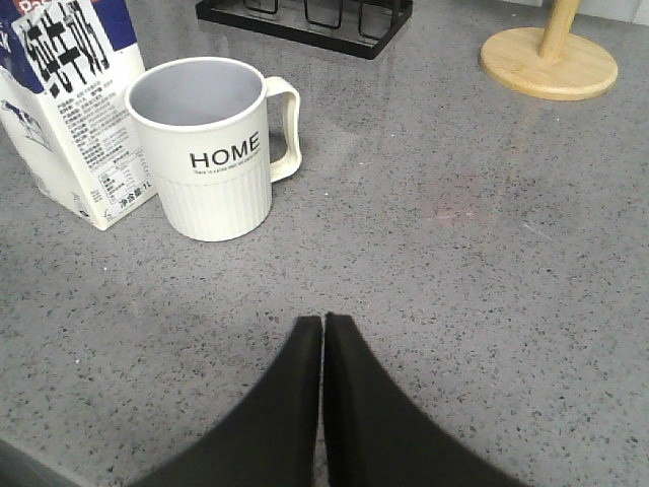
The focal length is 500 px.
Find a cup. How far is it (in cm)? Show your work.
Position in the image: (197, 109)
Edges: (197, 58), (257, 225)
Size in pixels = sqrt((257 - 197)^2 + (225 - 58)^2) = 177 px
Real size ≈ 11.7 cm
Distance from the camera = focal length * real size / size in pixels = 500 * 11.7 / 177 = 33.1 cm
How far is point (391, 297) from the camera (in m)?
0.314
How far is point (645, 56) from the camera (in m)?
0.546
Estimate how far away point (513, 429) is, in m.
0.258
